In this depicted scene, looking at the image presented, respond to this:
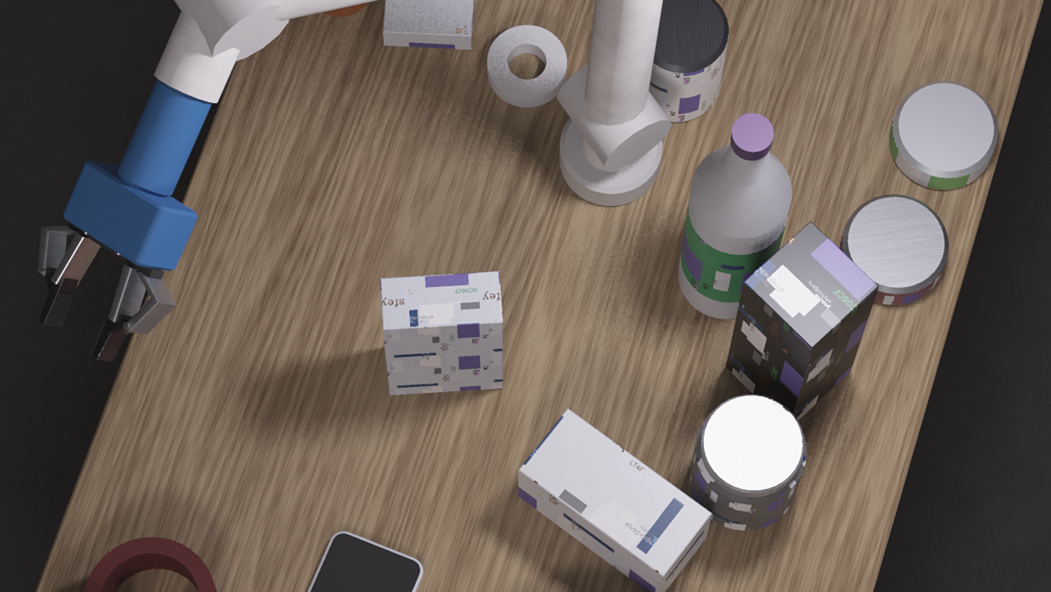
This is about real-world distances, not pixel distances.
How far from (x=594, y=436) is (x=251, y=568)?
28.9cm

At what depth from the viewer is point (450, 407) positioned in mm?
2529

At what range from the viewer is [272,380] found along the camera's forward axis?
2.535 m

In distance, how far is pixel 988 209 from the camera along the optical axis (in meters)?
3.327

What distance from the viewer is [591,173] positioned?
100.72 inches

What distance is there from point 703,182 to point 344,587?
1.395ft

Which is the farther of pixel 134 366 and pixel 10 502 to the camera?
pixel 10 502

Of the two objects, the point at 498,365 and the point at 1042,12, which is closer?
the point at 498,365

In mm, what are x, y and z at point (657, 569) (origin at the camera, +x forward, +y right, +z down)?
(2410, 100, 206)

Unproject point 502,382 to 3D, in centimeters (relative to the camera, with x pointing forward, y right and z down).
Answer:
(251.8, -1.8, 6.8)

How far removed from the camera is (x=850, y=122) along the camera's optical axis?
8.571ft

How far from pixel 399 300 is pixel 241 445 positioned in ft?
0.715

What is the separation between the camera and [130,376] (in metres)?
2.536

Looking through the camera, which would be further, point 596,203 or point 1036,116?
point 1036,116

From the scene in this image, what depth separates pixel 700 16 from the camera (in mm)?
2523

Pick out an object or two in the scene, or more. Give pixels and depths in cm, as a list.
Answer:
- box (443, 332): 239.4 cm
- bottle (733, 218): 236.5 cm

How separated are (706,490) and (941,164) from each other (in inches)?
13.51

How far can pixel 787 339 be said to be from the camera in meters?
2.364
